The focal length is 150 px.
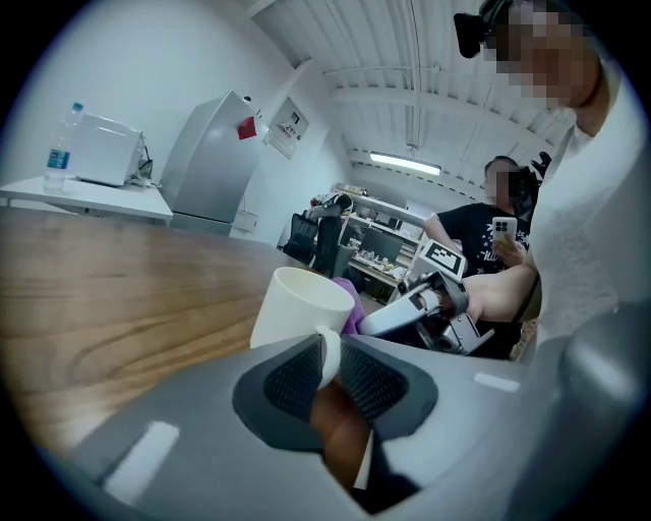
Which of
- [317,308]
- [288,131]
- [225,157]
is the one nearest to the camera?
[317,308]

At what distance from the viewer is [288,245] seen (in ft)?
7.155

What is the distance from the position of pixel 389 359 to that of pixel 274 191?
2.099 metres

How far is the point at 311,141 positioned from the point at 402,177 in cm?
234.9

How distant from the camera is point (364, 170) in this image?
3.494 metres

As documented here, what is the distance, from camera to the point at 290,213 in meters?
2.254

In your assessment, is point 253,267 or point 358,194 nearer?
point 253,267

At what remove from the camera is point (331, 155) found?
8.445 feet

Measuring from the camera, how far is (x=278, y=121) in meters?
1.329

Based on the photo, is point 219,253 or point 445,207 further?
point 445,207

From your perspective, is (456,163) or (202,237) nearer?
(202,237)

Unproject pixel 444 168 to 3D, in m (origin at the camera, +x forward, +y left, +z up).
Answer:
(2.290, -2.222, 1.752)

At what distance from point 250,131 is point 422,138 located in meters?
2.578

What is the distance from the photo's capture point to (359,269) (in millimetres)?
1881

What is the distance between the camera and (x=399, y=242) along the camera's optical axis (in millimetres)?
2276

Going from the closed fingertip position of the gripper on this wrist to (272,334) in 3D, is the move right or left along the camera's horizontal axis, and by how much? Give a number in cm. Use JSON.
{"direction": "left", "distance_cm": 5.8}

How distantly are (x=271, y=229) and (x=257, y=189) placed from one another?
1.969ft

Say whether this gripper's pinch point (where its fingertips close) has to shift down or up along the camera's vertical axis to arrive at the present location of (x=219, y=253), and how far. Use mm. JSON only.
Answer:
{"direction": "up", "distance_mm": 66}

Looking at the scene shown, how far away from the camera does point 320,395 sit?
0.418 ft

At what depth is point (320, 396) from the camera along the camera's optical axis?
12.6 cm

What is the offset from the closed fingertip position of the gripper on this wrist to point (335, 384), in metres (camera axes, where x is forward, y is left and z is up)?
(0.038, 0.001, -0.091)

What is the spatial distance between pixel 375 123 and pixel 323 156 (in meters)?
1.078

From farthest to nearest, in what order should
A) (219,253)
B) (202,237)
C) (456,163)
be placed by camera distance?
(456,163) > (202,237) > (219,253)

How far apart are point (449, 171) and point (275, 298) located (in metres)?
3.647

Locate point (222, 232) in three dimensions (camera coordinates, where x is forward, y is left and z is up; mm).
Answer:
(1104, 876, 218)

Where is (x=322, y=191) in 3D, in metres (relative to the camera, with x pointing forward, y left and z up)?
(2.868, 0.116, 1.324)

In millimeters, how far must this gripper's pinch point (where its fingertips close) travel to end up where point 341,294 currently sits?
50
